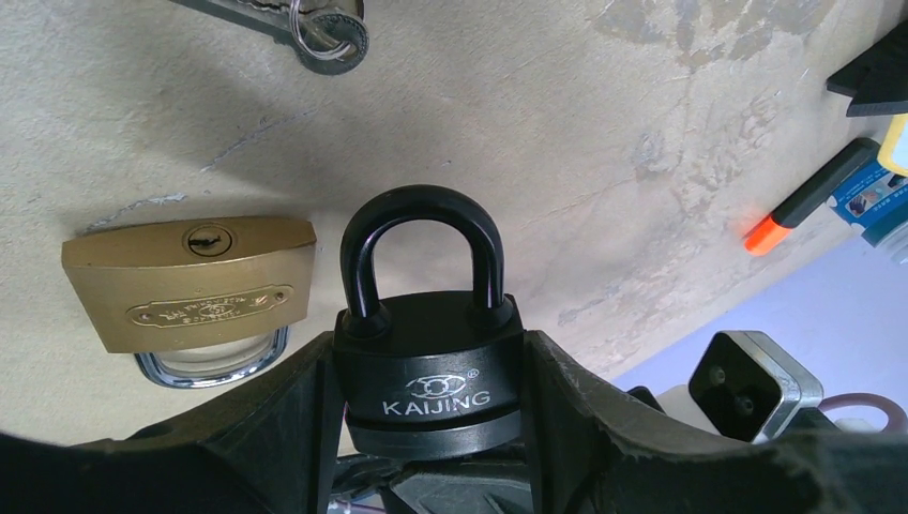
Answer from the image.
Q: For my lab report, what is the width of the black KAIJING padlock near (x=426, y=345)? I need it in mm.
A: 52
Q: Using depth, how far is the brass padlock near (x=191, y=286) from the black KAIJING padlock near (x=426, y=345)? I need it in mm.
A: 77
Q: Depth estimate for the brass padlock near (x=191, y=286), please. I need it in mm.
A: 139
